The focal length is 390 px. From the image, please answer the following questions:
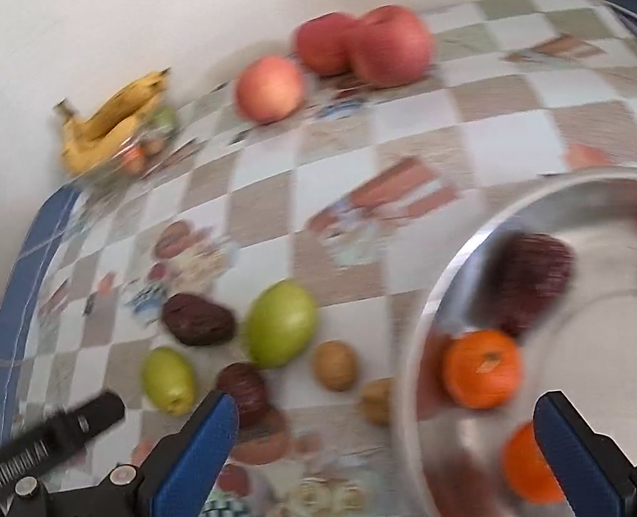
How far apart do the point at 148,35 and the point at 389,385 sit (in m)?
0.53

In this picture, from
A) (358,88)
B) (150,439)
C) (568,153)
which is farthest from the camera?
(358,88)

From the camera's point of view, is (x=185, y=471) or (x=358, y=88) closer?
(x=185, y=471)

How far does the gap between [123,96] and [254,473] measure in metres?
0.44

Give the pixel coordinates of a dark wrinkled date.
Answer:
[528,273]

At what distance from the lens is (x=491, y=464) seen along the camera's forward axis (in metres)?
0.14

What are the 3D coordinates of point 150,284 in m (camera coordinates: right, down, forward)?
(-0.153, 0.021, 0.322)

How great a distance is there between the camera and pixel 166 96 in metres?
0.46

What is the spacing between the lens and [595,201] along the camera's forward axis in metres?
0.16

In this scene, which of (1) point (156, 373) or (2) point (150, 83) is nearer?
(1) point (156, 373)

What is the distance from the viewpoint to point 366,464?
0.559 ft

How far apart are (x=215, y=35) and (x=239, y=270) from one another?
1.161 ft

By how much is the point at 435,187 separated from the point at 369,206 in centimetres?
4.6

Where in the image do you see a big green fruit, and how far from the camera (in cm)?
(281, 323), 20.1 cm

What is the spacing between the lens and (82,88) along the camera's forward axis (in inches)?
18.70

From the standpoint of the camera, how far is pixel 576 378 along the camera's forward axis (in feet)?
0.47

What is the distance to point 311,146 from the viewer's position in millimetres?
309

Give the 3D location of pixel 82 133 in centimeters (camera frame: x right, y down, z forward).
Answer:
(-35.7, -18.8, 46.8)

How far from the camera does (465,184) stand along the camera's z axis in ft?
0.74
